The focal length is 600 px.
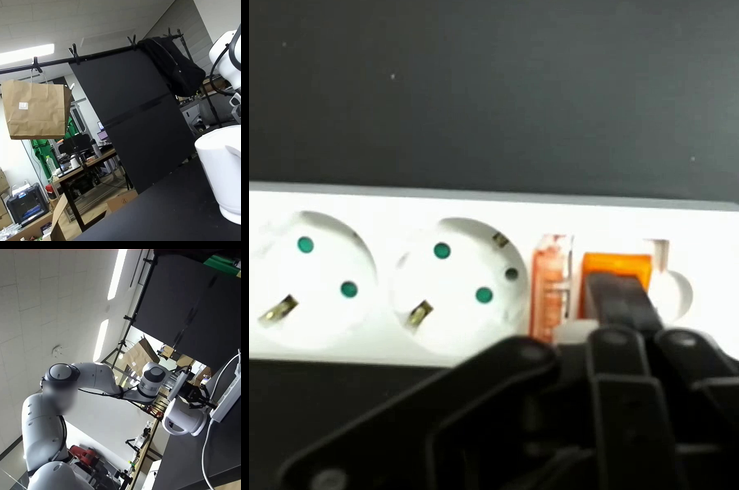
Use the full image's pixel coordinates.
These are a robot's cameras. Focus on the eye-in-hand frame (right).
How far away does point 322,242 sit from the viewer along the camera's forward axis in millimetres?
184

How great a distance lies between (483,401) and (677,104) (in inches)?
5.56

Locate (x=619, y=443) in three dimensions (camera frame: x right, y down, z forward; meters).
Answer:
(0.018, 0.029, 0.088)

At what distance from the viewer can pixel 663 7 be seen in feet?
0.66

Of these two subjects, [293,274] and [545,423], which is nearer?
[545,423]

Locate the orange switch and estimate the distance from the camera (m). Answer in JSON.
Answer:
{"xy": [617, 265], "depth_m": 0.172}

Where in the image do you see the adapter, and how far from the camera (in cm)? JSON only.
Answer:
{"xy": [382, 277], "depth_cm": 17.9}

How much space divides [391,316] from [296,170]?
0.07m

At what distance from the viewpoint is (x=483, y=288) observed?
7.32 inches

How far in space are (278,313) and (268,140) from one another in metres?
0.06

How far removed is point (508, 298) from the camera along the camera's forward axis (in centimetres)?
18.4

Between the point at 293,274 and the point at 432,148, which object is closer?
the point at 293,274

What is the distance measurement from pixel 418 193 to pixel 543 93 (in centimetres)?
5.7

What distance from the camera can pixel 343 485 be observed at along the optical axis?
8.5 centimetres

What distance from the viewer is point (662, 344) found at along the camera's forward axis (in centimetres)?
12.6

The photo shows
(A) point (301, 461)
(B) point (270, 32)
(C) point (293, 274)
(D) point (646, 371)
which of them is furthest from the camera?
(B) point (270, 32)

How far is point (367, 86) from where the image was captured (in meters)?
0.21

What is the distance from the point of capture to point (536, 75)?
20.5 cm

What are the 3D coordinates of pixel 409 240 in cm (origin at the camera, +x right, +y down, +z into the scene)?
(-2.5, -0.1, 17.8)
